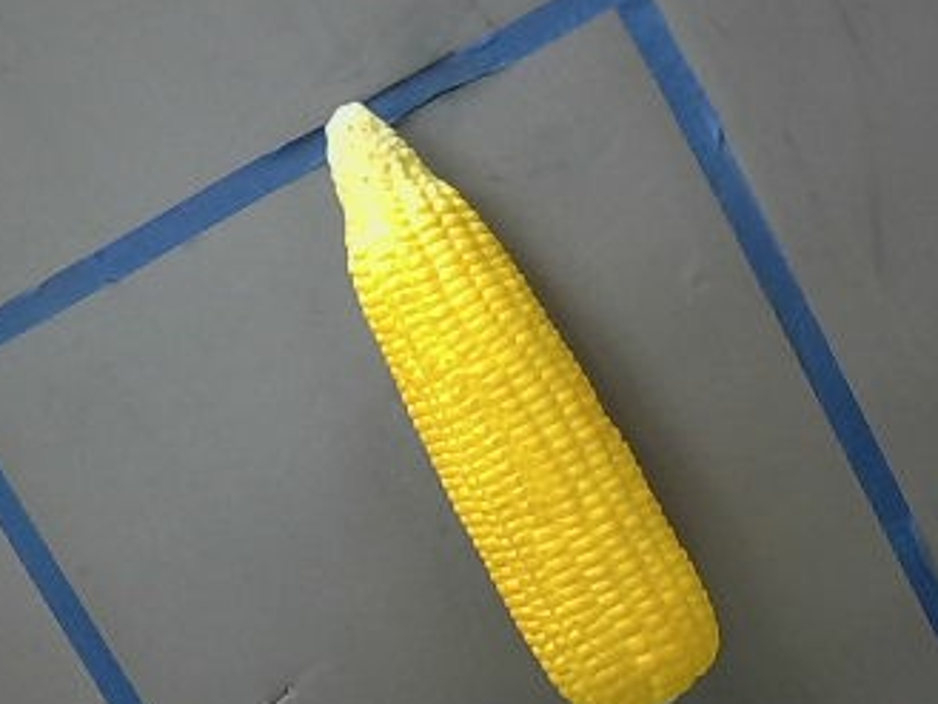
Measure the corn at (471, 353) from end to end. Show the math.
Actual span ≈ 18.1 cm
Endpoints: (339, 112), (663, 702)
Apparent span = √((663 - 339)² + (702 - 112)²) = 673 px
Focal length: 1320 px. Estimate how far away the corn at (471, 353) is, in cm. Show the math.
Distance from the camera = focal length · actual span / apparent span = 1320 · 18.1 / 673 = 35.5 cm
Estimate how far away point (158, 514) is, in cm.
40.1
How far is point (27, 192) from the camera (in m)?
0.384
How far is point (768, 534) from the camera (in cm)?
39.4
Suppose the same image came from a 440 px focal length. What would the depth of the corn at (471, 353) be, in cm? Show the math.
Distance from the camera = focal length · actual span / apparent span = 440 · 18.1 / 673 = 11.8 cm
